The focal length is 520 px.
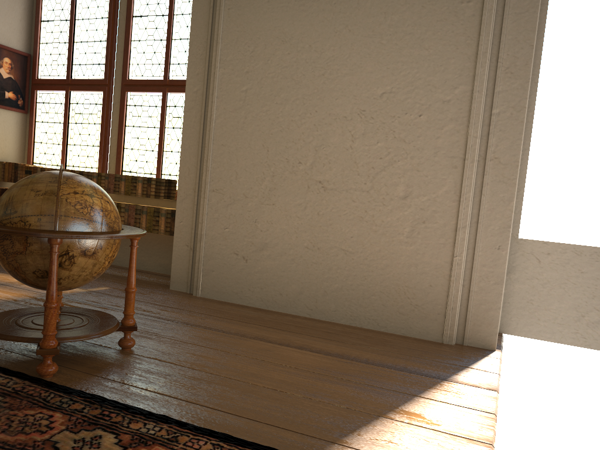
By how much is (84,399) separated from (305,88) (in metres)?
4.08

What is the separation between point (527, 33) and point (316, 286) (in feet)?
11.1

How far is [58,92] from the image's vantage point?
8620 millimetres

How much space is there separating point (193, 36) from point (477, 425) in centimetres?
552

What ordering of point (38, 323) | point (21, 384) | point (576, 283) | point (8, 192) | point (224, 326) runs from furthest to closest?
point (576, 283) → point (224, 326) → point (38, 323) → point (8, 192) → point (21, 384)

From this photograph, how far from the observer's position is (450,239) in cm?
536

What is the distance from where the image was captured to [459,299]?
17.6ft

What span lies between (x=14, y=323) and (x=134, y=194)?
3.67m

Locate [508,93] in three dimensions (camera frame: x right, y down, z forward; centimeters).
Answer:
(208, -142, 519)

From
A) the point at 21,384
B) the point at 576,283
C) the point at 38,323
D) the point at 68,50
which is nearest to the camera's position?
the point at 21,384

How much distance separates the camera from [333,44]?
5767mm

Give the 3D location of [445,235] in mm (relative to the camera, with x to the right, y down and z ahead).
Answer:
(1501, 5, 5376)

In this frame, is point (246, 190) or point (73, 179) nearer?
point (73, 179)

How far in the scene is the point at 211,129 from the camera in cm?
638

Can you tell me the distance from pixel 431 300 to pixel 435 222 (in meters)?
0.82

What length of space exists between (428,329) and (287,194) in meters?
2.16

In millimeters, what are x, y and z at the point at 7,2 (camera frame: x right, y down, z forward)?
(-4697, -3735, 8338)

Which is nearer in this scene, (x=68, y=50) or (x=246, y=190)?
(x=246, y=190)

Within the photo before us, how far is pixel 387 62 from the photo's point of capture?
5.55m

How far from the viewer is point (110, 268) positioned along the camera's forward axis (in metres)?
7.99

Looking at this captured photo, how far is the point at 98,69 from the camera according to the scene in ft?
27.2

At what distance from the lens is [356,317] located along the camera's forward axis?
5766 mm

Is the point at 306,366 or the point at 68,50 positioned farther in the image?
the point at 68,50
